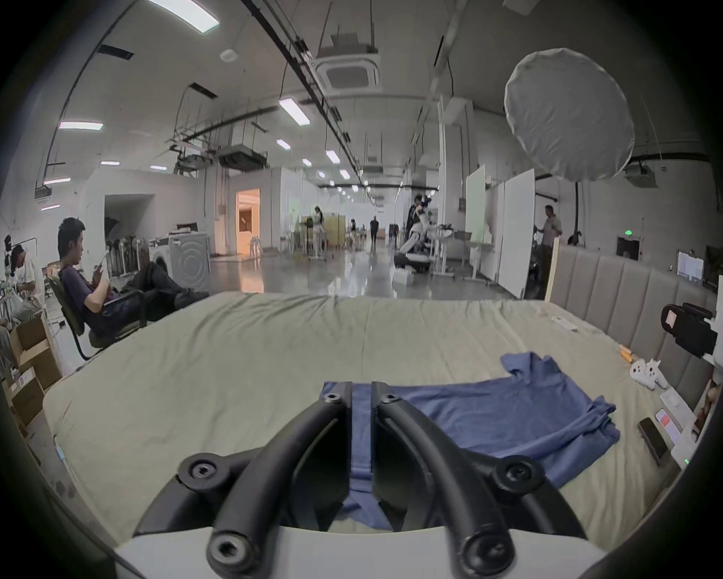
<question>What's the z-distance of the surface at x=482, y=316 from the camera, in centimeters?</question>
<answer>Roughly 82.6 cm from the viewpoint.</answer>
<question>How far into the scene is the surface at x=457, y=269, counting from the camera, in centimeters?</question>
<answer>456.3 cm.</answer>
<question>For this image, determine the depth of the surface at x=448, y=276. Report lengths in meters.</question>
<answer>I'd say 3.937 m.</answer>
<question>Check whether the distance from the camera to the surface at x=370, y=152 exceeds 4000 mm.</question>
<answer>Yes</answer>
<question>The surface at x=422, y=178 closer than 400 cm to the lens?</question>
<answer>No</answer>
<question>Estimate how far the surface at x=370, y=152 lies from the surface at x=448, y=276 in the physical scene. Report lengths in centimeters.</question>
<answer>Roughly 572.6 cm in a straight line.</answer>
